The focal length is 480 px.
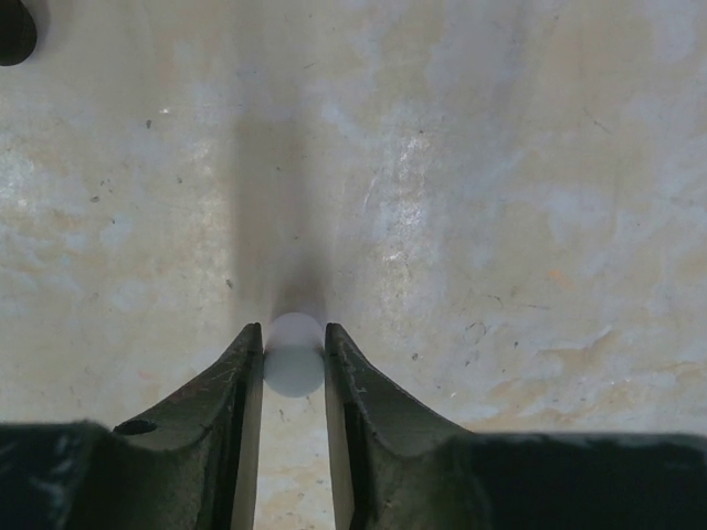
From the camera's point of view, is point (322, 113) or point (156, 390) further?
point (156, 390)

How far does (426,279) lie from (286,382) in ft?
0.185

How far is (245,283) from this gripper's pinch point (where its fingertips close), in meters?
0.024

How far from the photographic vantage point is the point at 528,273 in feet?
0.539

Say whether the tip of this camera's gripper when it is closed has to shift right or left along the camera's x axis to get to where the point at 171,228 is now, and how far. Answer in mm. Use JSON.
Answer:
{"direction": "left", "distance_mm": 38}

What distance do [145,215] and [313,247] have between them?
53 millimetres

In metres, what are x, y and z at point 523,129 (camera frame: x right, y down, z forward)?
(0.050, -0.040, 0.147)

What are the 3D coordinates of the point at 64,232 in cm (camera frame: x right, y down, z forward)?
(-9.0, -1.0, 14.0)

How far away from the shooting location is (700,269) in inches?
6.77

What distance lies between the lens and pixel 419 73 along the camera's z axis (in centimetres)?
13.7

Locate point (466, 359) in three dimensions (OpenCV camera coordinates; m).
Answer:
(0.040, 0.034, 0.174)

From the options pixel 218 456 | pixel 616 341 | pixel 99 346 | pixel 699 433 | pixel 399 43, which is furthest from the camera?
pixel 699 433

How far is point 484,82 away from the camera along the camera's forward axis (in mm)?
141

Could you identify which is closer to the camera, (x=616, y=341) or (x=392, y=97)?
(x=392, y=97)

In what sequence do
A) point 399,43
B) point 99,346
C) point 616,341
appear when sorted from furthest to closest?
point 616,341, point 99,346, point 399,43

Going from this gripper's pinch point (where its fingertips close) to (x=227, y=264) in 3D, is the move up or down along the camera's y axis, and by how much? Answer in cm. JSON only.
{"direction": "up", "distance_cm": 2.2}

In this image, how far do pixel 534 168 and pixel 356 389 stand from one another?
0.315 ft

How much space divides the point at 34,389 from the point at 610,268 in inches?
8.00

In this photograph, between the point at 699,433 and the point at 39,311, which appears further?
the point at 699,433

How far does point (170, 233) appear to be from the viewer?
0.145 meters

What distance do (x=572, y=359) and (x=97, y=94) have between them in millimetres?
179

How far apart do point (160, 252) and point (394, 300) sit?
0.256 feet

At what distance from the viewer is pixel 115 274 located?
5.78 inches

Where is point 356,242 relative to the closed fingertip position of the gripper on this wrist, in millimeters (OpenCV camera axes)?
(19, -29, 5)

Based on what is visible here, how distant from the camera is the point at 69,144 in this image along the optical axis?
5.17 inches

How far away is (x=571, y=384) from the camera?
18.3 centimetres

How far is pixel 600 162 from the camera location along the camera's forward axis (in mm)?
154
